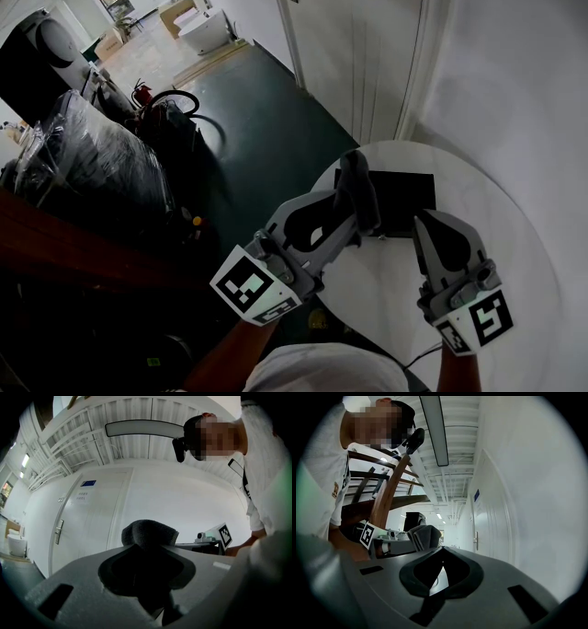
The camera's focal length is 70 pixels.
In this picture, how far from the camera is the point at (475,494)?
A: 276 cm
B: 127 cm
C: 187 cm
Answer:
B
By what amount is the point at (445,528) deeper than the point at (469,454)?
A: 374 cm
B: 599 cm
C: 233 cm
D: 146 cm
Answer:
A
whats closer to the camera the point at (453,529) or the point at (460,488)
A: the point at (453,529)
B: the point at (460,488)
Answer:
B
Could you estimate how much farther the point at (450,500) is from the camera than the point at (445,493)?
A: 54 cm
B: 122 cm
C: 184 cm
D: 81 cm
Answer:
A
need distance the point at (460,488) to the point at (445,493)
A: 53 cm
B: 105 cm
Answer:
A
